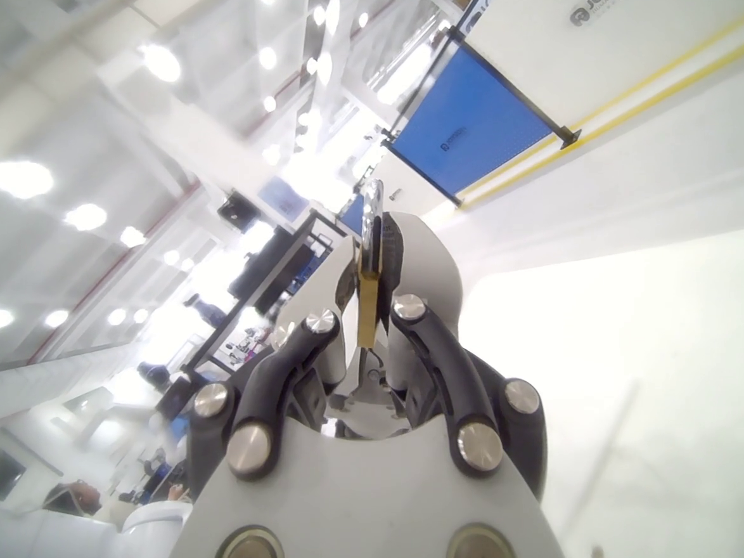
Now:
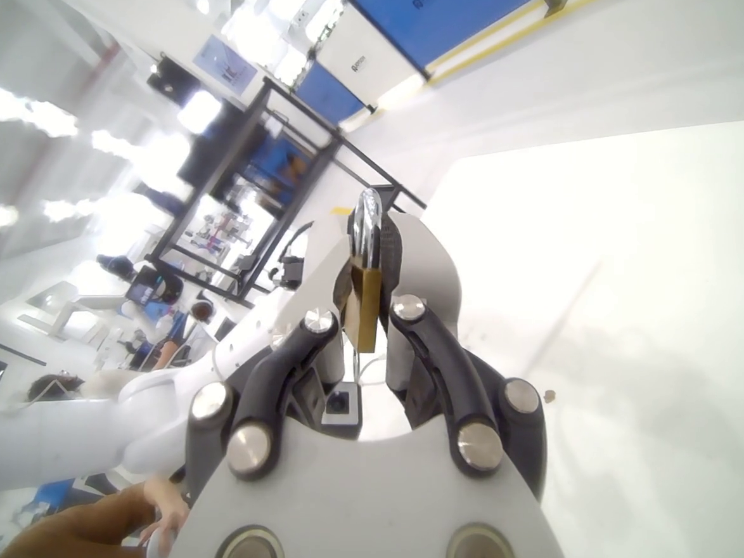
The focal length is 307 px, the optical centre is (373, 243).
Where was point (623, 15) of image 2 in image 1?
[634, 141]
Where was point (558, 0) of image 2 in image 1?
[571, 134]
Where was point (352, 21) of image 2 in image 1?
[391, 162]
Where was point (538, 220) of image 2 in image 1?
[566, 340]
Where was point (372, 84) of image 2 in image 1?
[407, 210]
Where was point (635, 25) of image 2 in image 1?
[648, 147]
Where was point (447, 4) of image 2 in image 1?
[471, 144]
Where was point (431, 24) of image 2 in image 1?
[459, 160]
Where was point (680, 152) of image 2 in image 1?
[696, 265]
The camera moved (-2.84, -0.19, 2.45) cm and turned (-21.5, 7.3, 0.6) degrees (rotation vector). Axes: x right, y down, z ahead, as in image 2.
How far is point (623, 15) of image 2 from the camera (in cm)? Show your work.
Match in image 1: (634, 141)
Lens distortion: too large to triangulate
Depth ~ 133.7 cm
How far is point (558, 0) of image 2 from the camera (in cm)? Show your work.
Match in image 1: (571, 134)
Lens distortion: too large to triangulate
Depth ~ 182.1 cm
